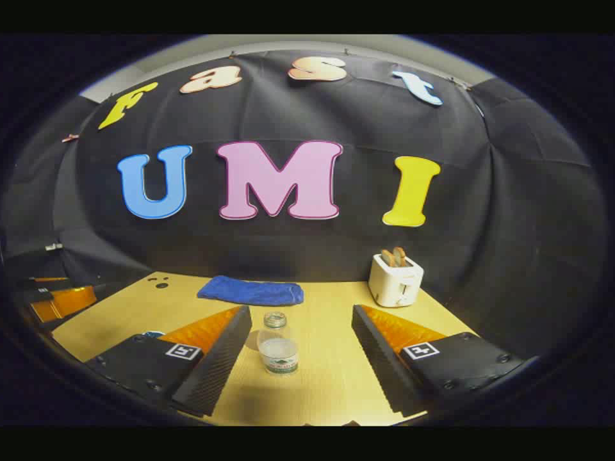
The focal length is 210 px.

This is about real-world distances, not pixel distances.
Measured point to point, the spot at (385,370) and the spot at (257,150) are 67 cm apart.
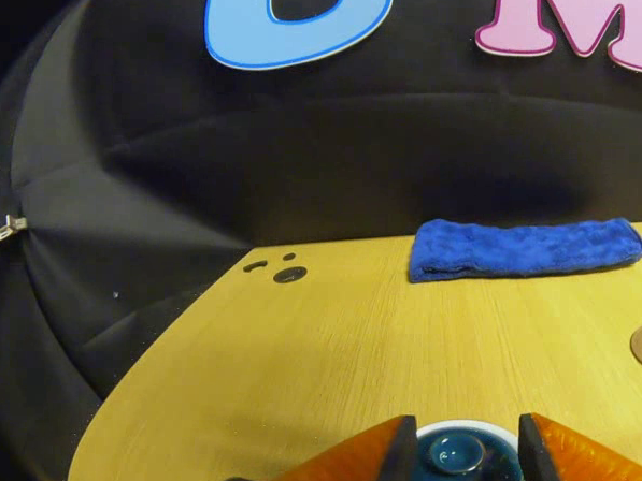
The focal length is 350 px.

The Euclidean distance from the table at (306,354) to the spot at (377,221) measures 30 cm.
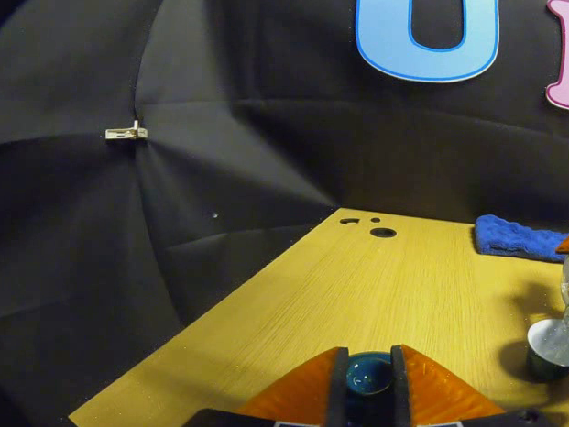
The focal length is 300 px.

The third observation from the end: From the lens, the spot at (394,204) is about 67 cm away.
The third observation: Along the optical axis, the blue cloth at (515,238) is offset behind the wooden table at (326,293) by 6 cm.
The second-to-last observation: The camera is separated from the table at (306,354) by 34 cm.
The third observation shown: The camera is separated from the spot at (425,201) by 59 cm.
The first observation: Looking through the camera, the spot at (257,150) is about 61 cm away.
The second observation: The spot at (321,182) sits 54 cm from the camera.
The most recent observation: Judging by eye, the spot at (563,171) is 39 cm from the camera.
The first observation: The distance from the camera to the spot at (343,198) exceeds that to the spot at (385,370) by 59 cm.
